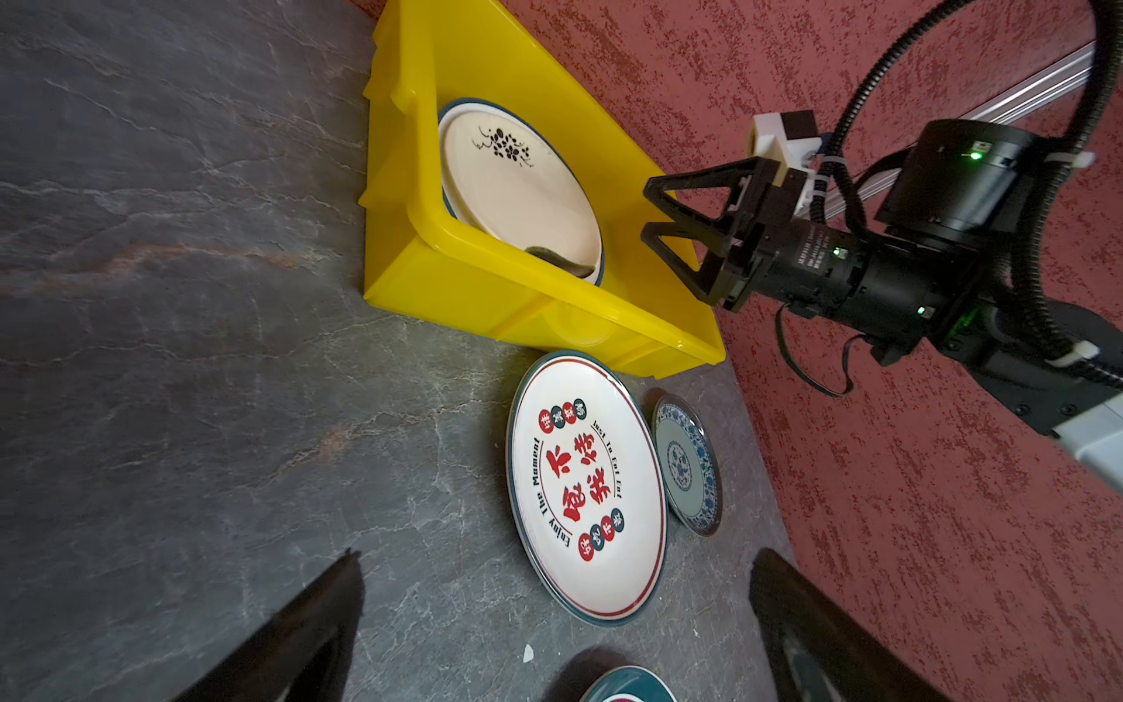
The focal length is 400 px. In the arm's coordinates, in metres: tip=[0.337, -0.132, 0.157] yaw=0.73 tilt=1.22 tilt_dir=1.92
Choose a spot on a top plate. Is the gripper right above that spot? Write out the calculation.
Top plate: at (582, 466)
Spot straight below the gripper: (320, 605)
Gap right in the picture: about 0.179 m
Gap up in the picture: about 0.100 m
Picture right, in the arm's axes = (cos(yaw), sin(yaw)) = (cos(0.73), sin(0.73)) = (0.745, 0.667)
Picture up, in the arm's axes = (-sin(yaw), cos(yaw)) = (-0.667, 0.745)
Move = gap right * picture right + gap up * picture up = 0.179 * (0.745, 0.667) + 0.100 * (-0.667, 0.745) = (0.067, 0.194) m
New position = tip + move = (0.337, -0.132) + (0.067, 0.194) = (0.404, 0.062) m
Length of the move = sqrt(0.067^2 + 0.194^2) = 0.205 m
Lined up (within 0.02 m)? 0.205 >= 0.02, so no
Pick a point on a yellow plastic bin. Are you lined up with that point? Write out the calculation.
Yellow plastic bin: at (454, 50)
Spot straight below the gripper: (320, 605)
Gap right in the picture: about -0.030 m (as if seen from straight overhead; perspective puts the point's pixel right of the landing spot)
Gap up in the picture: about 0.368 m
Picture right, in the arm's axes = (cos(yaw), sin(yaw)) = (cos(0.73), sin(0.73)) = (0.745, 0.667)
Picture up, in the arm's axes = (-sin(yaw), cos(yaw)) = (-0.667, 0.745)
Move = gap right * picture right + gap up * picture up = -0.030 * (0.745, 0.667) + 0.368 * (-0.667, 0.745) = (-0.268, 0.254) m
New position = tip + move = (0.337, -0.132) + (-0.268, 0.254) = (0.069, 0.122) m
Length of the move = sqrt((-0.268)^2 + 0.254^2) = 0.369 m
Lined up (within 0.02 m)? 0.369 >= 0.02, so no
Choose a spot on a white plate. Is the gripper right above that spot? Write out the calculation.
White plate: at (512, 188)
Spot straight below the gripper: (320, 605)
Gap right in the picture: about 0.048 m
Gap up in the picture: about 0.280 m
Picture right, in the arm's axes = (cos(yaw), sin(yaw)) = (cos(0.73), sin(0.73)) = (0.745, 0.667)
Picture up, in the arm's axes = (-sin(yaw), cos(yaw)) = (-0.667, 0.745)
Move = gap right * picture right + gap up * picture up = 0.048 * (0.745, 0.667) + 0.280 * (-0.667, 0.745) = (-0.151, 0.241) m
New position = tip + move = (0.337, -0.132) + (-0.151, 0.241) = (0.186, 0.109) m
Length of the move = sqrt((-0.151)^2 + 0.241^2) = 0.284 m
Lined up (within 0.02 m)? 0.284 >= 0.02, so no
